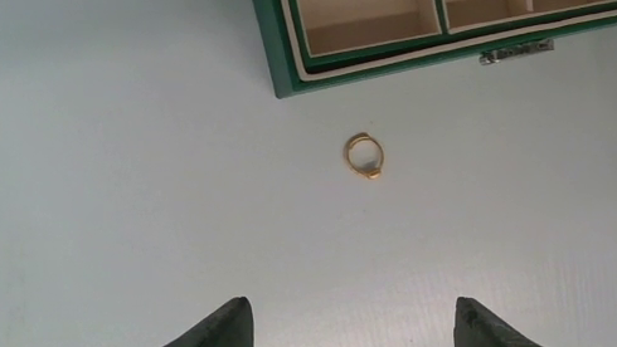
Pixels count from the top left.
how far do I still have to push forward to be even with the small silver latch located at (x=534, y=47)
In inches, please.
6.6 in
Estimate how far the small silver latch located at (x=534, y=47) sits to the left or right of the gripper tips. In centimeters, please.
9.1 cm to the right
